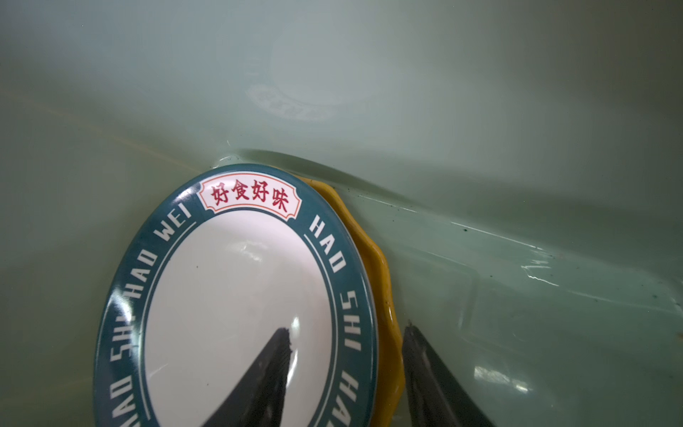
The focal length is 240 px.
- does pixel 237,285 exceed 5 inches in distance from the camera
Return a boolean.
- true
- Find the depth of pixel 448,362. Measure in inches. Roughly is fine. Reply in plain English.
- About 5 inches from the camera.
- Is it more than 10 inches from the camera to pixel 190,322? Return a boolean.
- false
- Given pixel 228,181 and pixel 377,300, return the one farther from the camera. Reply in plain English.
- Probably pixel 228,181.
